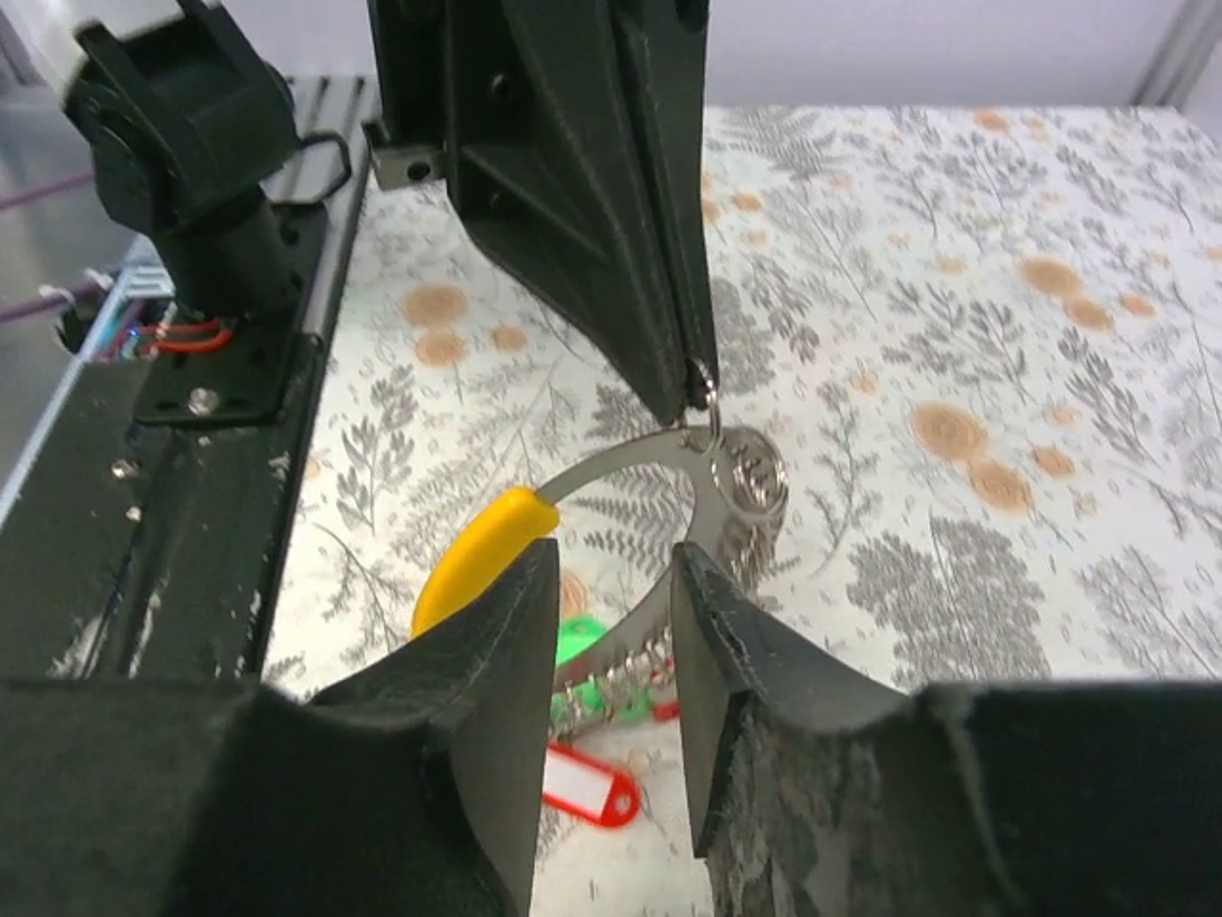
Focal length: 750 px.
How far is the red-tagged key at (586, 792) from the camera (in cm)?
26.7
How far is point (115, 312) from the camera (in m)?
0.433
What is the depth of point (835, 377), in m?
0.423
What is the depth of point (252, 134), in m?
0.345
